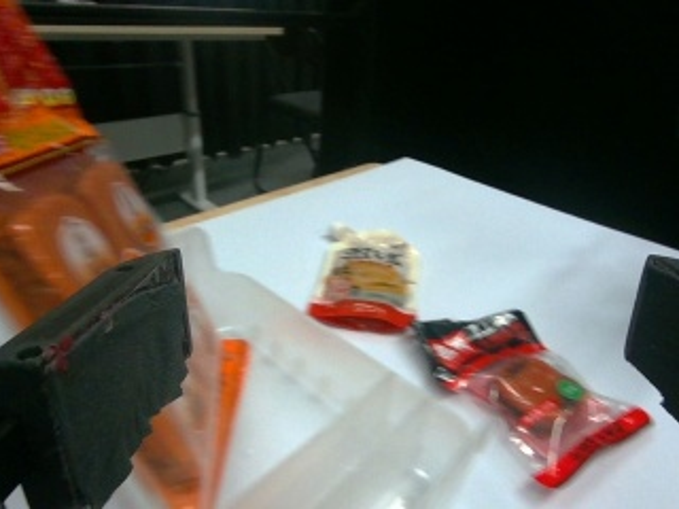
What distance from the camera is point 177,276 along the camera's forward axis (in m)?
0.09

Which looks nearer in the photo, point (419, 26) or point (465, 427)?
point (465, 427)

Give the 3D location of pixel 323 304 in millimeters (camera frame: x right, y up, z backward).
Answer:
(-13, -42, -394)

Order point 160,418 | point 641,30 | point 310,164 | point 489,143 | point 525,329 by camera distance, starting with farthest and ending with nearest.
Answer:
point 310,164 > point 489,143 > point 641,30 > point 525,329 > point 160,418

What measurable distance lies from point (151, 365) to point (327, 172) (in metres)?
1.71

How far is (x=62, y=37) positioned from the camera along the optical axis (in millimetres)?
1028

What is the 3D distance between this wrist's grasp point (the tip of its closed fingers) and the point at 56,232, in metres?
0.14

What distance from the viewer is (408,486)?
10.39 inches

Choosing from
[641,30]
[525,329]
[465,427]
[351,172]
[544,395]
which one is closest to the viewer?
[465,427]

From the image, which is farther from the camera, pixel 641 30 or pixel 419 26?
pixel 419 26

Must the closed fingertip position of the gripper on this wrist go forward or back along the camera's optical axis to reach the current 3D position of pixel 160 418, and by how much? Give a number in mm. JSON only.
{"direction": "forward", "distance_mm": 85}

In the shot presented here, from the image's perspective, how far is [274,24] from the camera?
134.5 cm

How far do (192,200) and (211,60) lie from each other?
0.78 metres

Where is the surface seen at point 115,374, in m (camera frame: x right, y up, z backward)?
(-0.033, -0.018, -0.069)

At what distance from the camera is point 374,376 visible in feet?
0.91

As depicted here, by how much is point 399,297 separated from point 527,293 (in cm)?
14.0

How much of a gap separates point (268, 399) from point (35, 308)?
0.586 ft

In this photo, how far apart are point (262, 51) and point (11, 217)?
8.324 feet

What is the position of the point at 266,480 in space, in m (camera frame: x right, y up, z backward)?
(-0.032, -0.099, -0.203)

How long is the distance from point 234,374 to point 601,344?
0.31m

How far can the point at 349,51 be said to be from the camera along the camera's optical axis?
1549mm

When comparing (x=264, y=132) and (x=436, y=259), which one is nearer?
(x=436, y=259)

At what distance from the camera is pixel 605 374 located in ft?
1.16

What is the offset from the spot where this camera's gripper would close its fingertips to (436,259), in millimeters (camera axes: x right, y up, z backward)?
(89, 2, -382)

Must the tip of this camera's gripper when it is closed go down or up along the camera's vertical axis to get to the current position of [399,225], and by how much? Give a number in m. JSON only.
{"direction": "up", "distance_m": 0.043}

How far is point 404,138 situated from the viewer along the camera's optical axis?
1572 millimetres

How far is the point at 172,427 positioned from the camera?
203 mm
